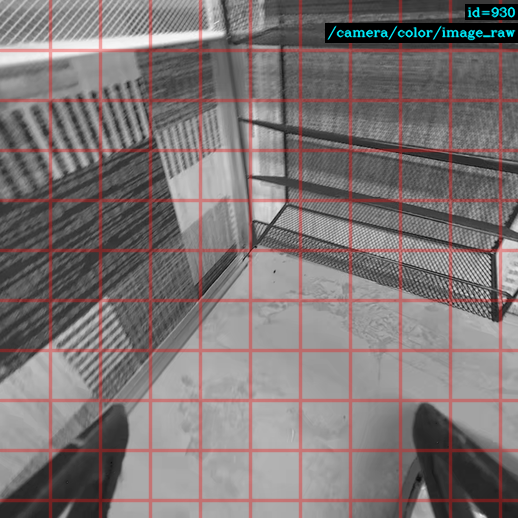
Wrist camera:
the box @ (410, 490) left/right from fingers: right: 4.9 inches
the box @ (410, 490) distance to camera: 10.1 inches
